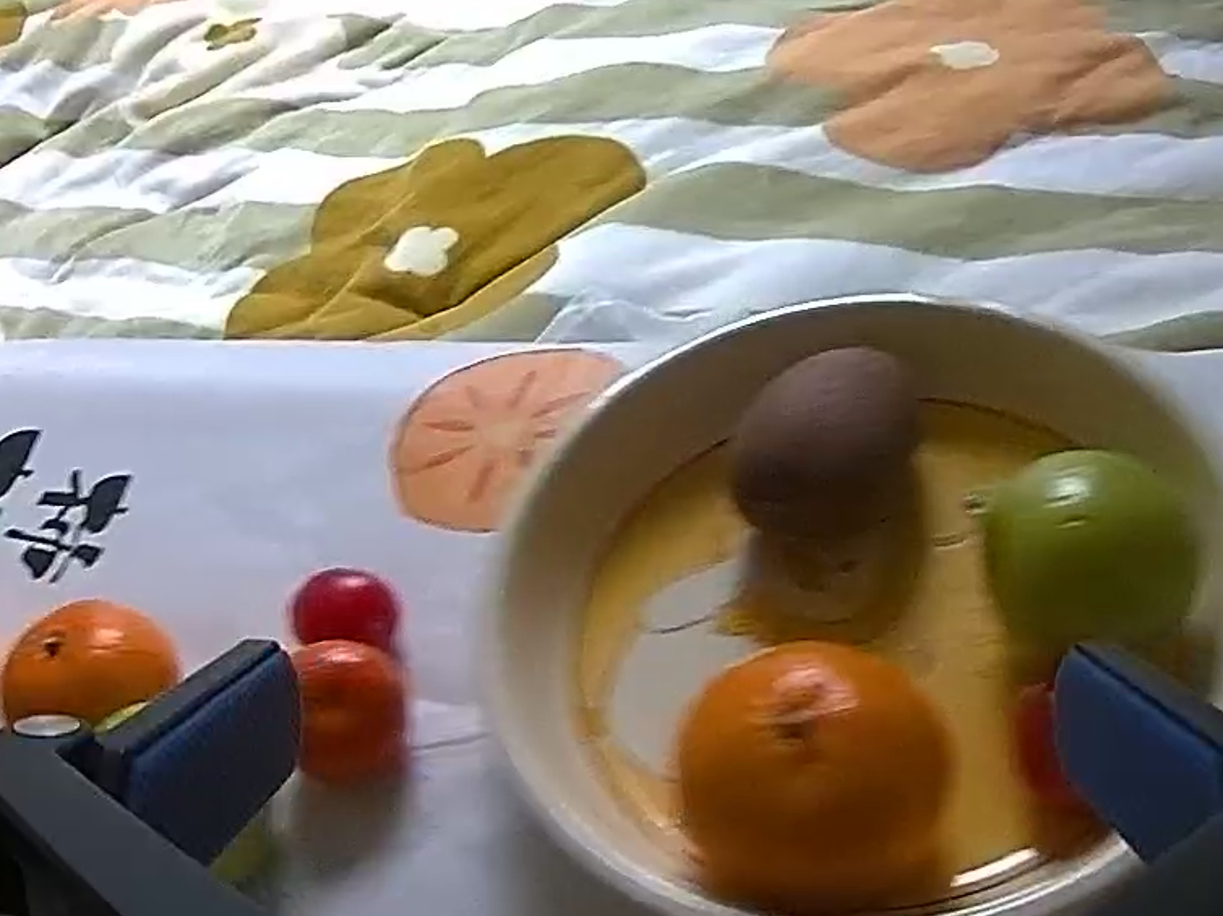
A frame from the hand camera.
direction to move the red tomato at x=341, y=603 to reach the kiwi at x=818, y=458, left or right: right
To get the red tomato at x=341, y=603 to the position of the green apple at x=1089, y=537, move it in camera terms 19.0 centimetres right, 2.8 centimetres up and 6.9 centimetres back.
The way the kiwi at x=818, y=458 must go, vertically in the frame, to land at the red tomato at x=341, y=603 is down.
